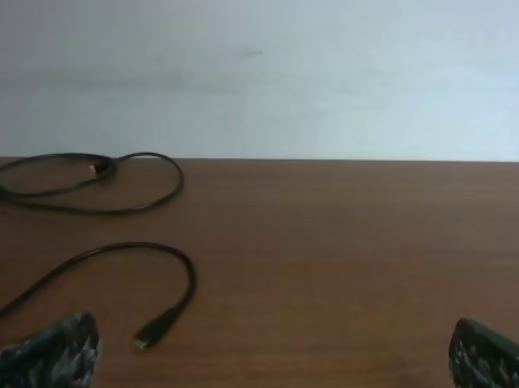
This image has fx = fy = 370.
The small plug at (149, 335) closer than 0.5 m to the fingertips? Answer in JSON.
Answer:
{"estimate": true}
